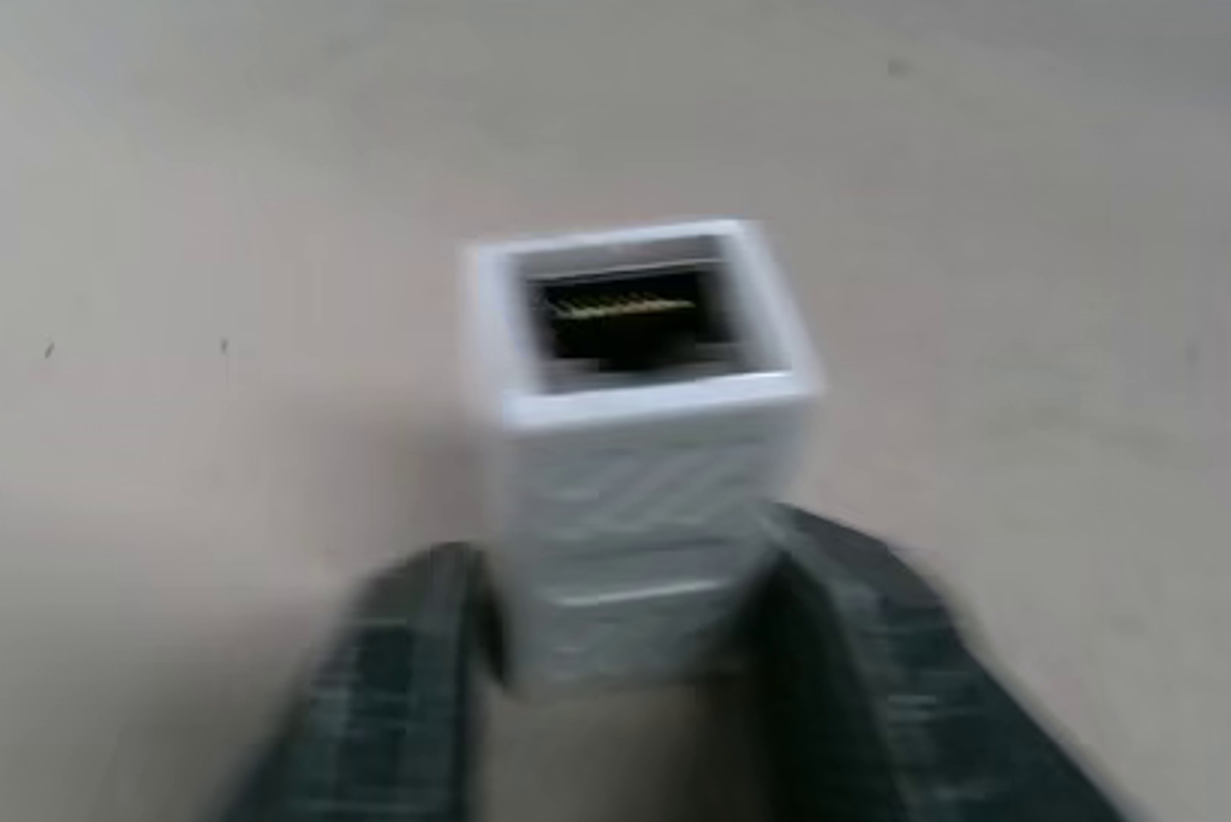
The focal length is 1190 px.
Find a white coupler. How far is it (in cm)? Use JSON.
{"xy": [639, 453], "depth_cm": 8.5}
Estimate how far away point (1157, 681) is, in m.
0.094
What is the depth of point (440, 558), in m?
0.097
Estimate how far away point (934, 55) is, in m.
0.149
